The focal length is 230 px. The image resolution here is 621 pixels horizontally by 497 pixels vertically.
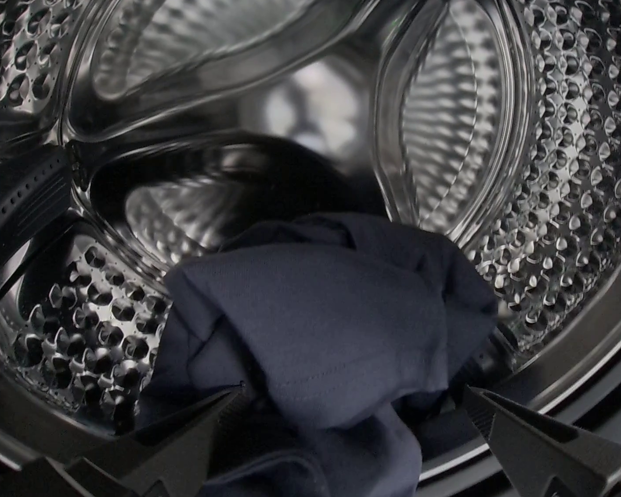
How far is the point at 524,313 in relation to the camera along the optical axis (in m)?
0.163

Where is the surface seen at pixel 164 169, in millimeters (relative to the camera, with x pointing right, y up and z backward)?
(-136, 74, -195)

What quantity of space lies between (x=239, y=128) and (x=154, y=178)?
0.317ft

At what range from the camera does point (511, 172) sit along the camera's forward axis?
202mm

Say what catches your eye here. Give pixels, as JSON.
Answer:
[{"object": "dark navy garment", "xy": [326, 318]}, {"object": "perforated steel drum", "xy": [599, 135]}]

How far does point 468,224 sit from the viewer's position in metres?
0.252

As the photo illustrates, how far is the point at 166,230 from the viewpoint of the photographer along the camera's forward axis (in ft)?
0.784

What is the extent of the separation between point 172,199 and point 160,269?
87mm

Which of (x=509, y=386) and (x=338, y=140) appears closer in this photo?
(x=509, y=386)

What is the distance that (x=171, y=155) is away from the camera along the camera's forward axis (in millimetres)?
187

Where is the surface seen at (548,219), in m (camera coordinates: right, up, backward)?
(0.240, 0.040, -0.157)

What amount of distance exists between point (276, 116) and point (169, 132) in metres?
0.094

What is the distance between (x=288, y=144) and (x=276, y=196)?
48 mm

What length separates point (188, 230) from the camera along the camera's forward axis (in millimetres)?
241

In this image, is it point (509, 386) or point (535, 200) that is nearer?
point (509, 386)

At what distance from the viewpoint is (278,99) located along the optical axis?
6.58 inches

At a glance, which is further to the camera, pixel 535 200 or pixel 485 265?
pixel 485 265

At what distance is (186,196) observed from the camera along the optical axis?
0.216m
